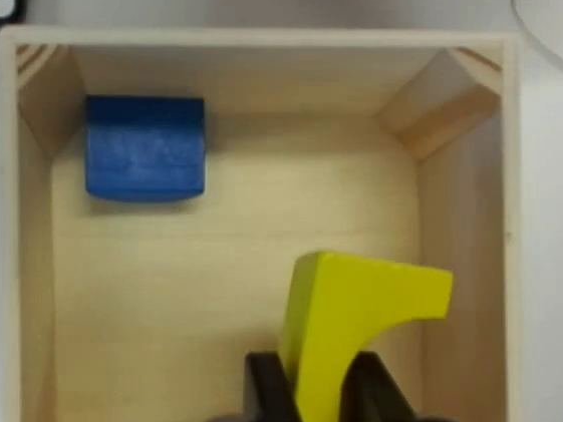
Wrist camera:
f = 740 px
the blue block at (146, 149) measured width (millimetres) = 36
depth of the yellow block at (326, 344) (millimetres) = 160
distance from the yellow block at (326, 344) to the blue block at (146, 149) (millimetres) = 93
